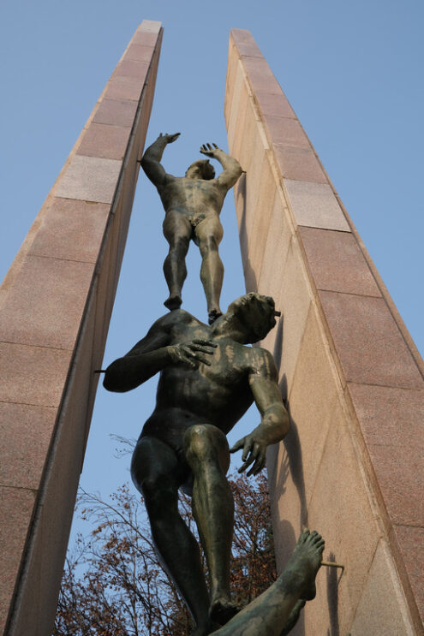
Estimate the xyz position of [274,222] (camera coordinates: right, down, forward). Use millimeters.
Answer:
(784, -1192, 9570)

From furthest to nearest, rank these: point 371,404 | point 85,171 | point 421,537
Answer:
point 85,171, point 371,404, point 421,537

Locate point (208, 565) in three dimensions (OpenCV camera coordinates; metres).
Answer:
(-0.02, 1.71, 5.29)

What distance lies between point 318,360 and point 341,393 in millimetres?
747

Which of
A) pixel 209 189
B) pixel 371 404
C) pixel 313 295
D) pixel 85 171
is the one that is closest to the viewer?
pixel 371 404

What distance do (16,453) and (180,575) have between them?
4.91 ft

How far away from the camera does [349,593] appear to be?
5.50m

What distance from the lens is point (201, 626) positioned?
521cm

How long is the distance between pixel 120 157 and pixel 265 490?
9.23 m

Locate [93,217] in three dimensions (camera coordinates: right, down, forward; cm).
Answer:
(-123, -104, 796)

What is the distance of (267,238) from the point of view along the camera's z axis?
994cm

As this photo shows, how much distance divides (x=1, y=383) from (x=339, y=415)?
8.72ft

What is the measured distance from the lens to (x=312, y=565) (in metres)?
5.16

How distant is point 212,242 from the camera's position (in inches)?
380

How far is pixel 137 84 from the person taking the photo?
12078 mm

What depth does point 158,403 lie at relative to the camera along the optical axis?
6895 mm

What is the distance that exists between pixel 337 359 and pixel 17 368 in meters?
2.62

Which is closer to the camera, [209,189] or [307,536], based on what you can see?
[307,536]

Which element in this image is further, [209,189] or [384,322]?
[209,189]

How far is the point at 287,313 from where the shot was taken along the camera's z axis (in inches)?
329

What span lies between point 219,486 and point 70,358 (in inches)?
62.5

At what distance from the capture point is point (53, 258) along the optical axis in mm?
7227
